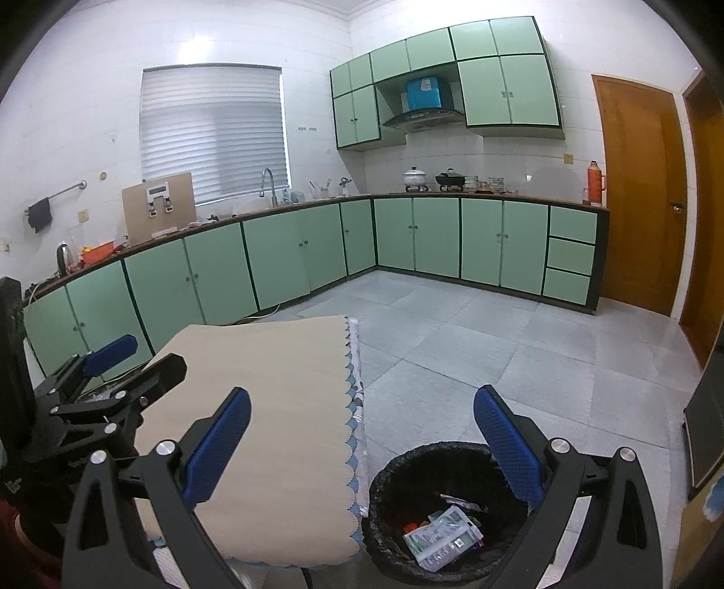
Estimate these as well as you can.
<question>distance from camera to the round trash bin seen at (453, 512) (mm)? Digits only.</question>
<answer>496</answer>
<question>Along the viewing direction, how far away is the green-and-white packet seen at (441, 537) (mm)? Digits only.</question>
<answer>437</answer>
<question>farther from camera: pixel (434, 541) than pixel (516, 270)? True or false?</question>
<answer>false</answer>
<question>In this picture, how far from the camera is pixel (421, 393) (mm)? Digits only.</question>
<answer>1158</answer>
<question>Is it pixel (399, 426) or pixel (154, 379) that's closer to the camera?</question>
<answer>pixel (154, 379)</answer>
<question>From this vantage point, how far off is pixel (408, 119) (mm)? Digits only.</question>
<answer>2079</answer>
<question>What is the distance between the camera and pixel (179, 413) (mm)? Digits only.</question>
<answer>415</answer>
<question>Straight-line distance, the round trash bin seen at (453, 512) to the green-and-white packet seen at (441, 537) (mm)? Digits only.</question>
<answer>74</answer>
